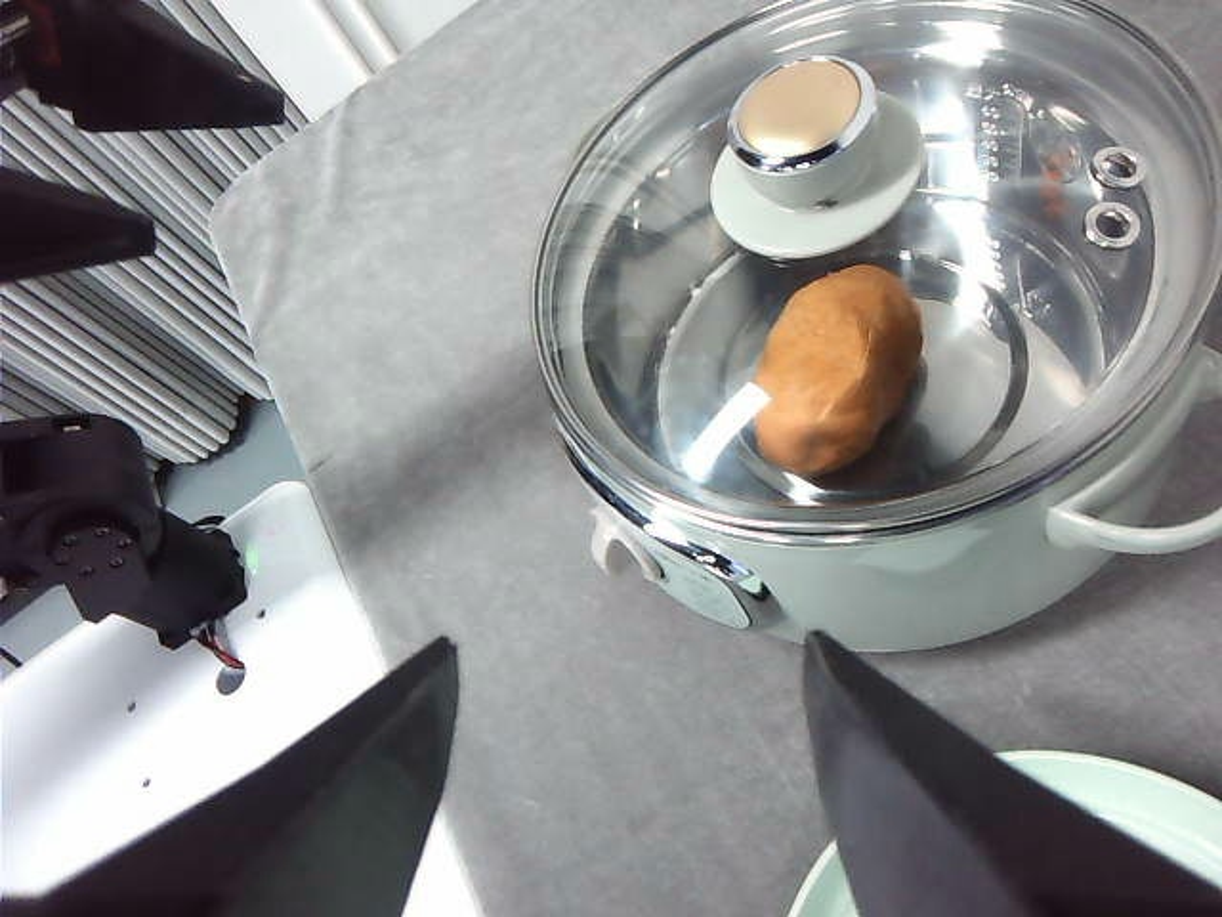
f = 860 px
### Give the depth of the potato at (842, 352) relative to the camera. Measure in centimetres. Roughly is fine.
Roughly 33 centimetres from the viewpoint.

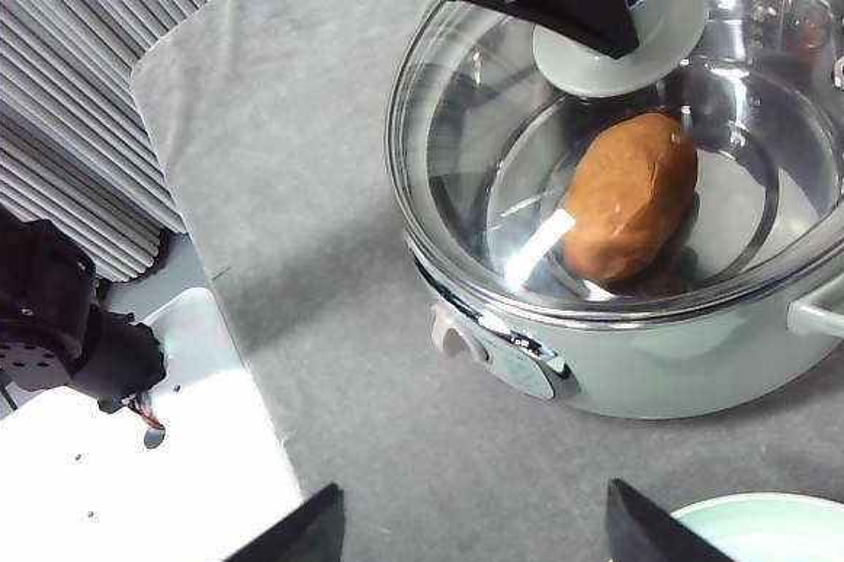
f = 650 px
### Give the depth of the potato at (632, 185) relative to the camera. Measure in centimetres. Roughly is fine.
Roughly 32 centimetres from the viewpoint.

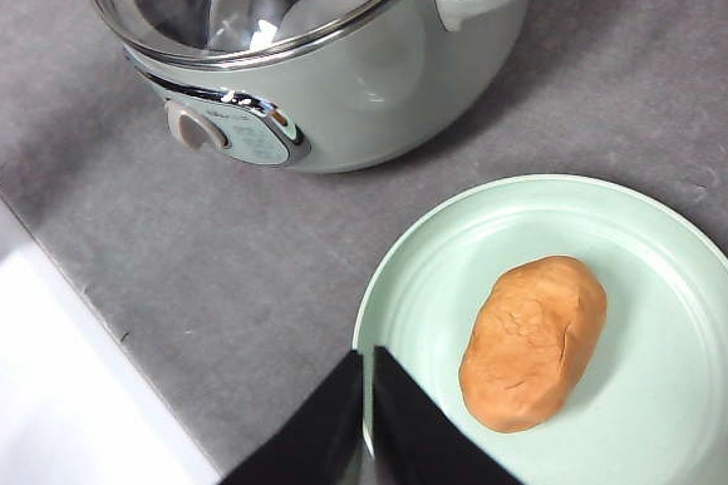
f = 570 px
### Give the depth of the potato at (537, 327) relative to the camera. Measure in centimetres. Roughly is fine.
Roughly 26 centimetres from the viewpoint.

